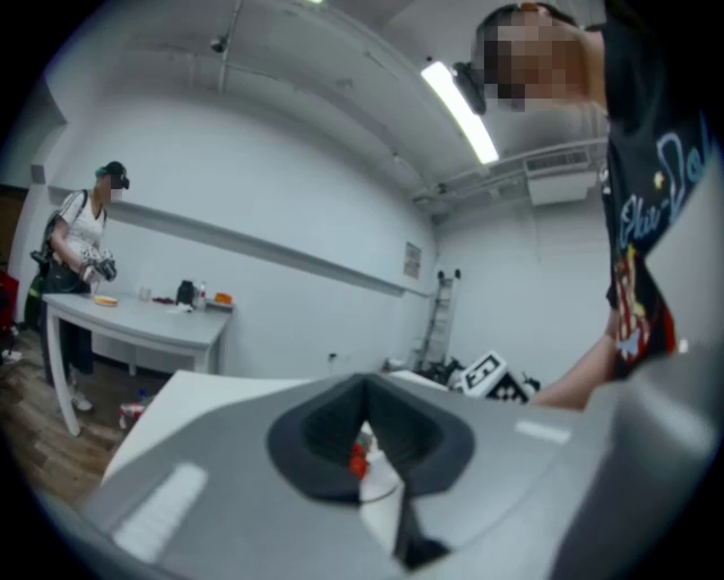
Given the surface at (462, 352) and the surface at (268, 335), return the one closer to the camera. Tell me briefly.
Answer: Going with the surface at (268, 335).
distance camera the surface at (510, 305)
Tell me briefly.
Answer: 2.00 metres, roughly.
Camera-wise, the surface at (450, 290) or the surface at (239, 220), which is closer? Tell me briefly.
Answer: Closer: the surface at (239, 220)
How long would a straight line from the surface at (510, 305) to the surface at (268, 335) be? Tell me briefly.
Answer: They're about 3.11 metres apart.
Need depth of the surface at (395, 194) from the camera. Tell me briefly.
Answer: Roughly 2.48 metres from the viewpoint.
Camera distance of the surface at (393, 274)? Tell me briefly.
Answer: The surface at (393, 274) sits about 2.46 metres away.
Compute the norm of the vector from the surface at (393, 274) to the surface at (239, 220). Tell me briefly.
Answer: Around 1.99 metres.
